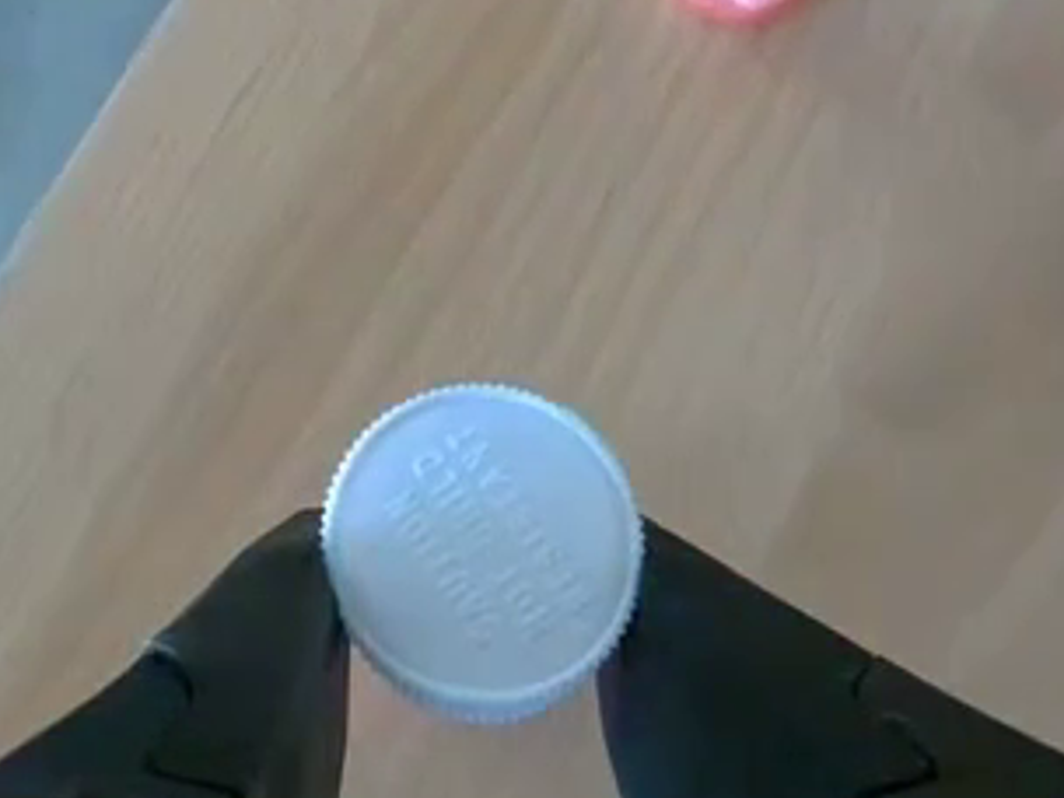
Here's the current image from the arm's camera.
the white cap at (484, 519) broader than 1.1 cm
yep
